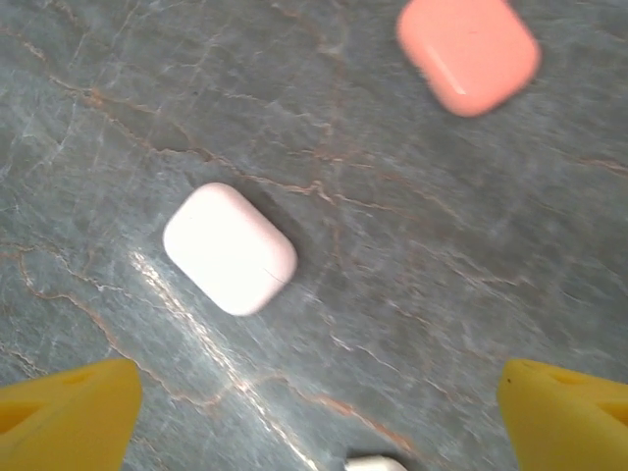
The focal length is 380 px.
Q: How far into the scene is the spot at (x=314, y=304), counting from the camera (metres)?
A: The camera sees the spot at (x=314, y=304) at a depth of 0.186 m.
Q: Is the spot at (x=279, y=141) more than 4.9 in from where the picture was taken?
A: yes
